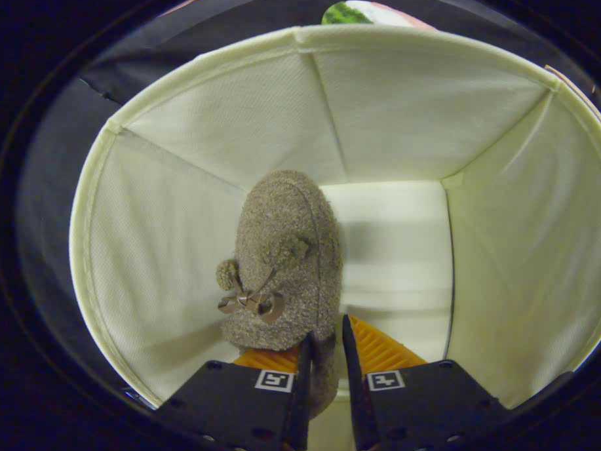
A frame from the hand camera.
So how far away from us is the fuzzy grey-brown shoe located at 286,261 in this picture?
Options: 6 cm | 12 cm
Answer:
12 cm
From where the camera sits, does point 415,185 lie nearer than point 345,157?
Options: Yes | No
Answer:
No
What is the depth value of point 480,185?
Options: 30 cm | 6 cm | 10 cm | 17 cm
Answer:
10 cm
